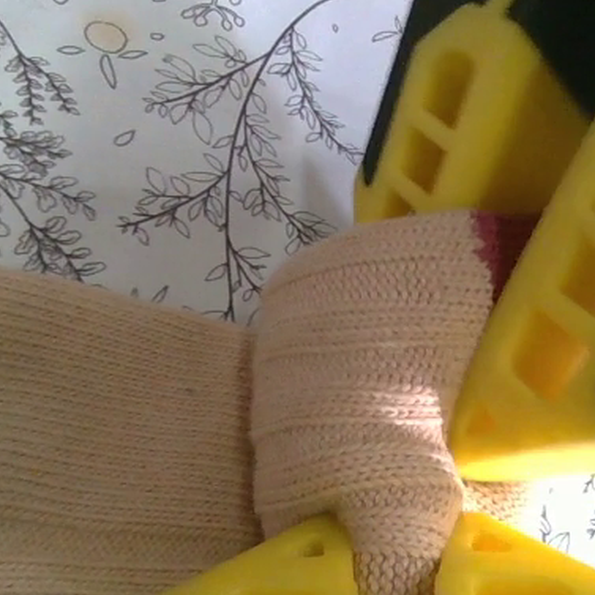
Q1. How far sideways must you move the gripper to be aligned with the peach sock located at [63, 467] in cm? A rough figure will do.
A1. 5 to the left

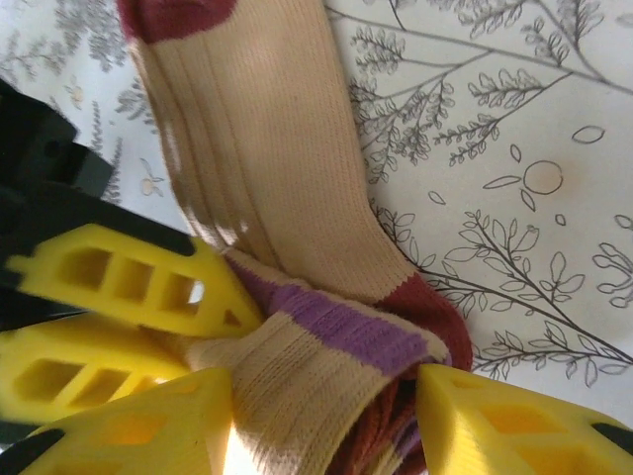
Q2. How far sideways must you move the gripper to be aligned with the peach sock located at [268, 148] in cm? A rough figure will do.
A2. 2 to the left

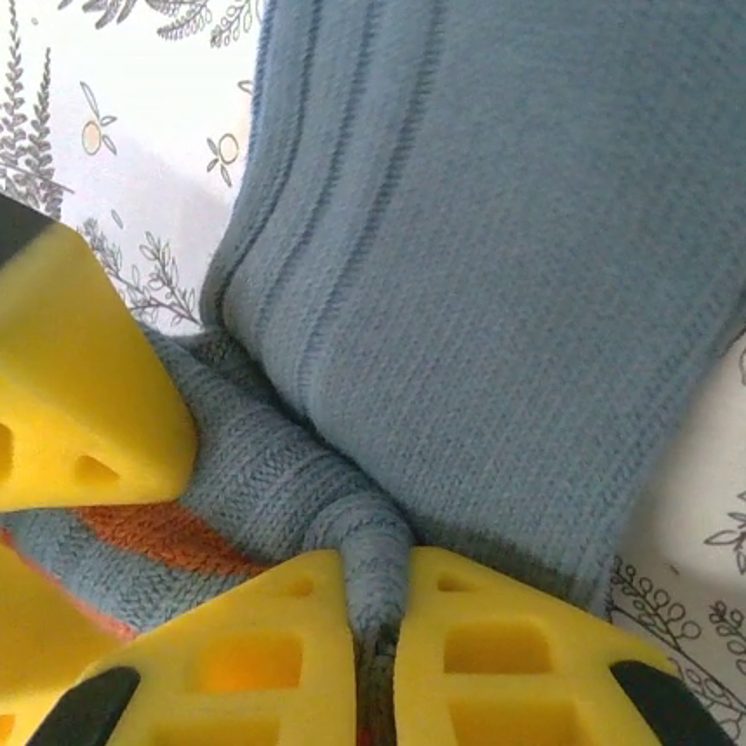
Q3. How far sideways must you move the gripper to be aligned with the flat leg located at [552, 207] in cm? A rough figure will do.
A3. 2 to the right

